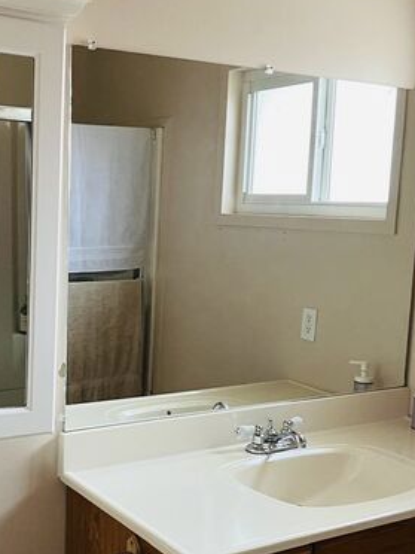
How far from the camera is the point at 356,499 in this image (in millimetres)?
2108

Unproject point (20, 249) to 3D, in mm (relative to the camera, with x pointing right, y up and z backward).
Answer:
(-391, 58, -1624)

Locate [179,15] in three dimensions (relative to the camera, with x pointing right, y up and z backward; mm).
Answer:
(-71, 626, -1942)

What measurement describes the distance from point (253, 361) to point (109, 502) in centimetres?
70

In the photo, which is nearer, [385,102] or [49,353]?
[49,353]

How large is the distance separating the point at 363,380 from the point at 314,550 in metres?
0.89

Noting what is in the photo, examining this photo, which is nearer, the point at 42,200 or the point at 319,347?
the point at 42,200

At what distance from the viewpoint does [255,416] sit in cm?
218

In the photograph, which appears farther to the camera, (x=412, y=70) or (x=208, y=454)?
(x=412, y=70)

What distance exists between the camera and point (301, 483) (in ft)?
6.94

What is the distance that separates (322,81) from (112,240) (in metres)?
0.78

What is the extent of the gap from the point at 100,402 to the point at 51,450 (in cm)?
16

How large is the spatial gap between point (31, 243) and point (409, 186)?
4.35 feet

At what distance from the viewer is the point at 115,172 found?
188 cm

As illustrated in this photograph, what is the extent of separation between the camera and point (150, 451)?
197 cm

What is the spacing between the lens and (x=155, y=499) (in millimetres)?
1707

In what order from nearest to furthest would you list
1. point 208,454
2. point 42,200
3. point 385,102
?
point 42,200, point 208,454, point 385,102

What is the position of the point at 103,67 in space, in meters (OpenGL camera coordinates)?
(-0.24, 0.48, -1.82)

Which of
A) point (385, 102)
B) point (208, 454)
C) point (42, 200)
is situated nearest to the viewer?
point (42, 200)

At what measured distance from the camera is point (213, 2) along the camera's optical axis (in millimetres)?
1998

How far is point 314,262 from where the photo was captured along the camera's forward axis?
2330 mm

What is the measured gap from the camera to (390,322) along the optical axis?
8.18 feet

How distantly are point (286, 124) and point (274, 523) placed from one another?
3.60 ft
